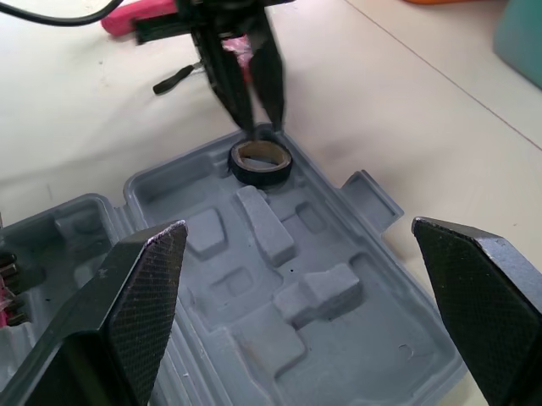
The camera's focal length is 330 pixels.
> Which is further off, the tape roll located at 260,173 or the spot at 378,385?
The tape roll located at 260,173, by depth.
> How far do you reckon the spot at 203,321 is from the tape roll located at 260,173?
roughly 10.0 cm
> Work out how far the spot at 291,287 is from the camera's viewpoint.
18.8 cm.
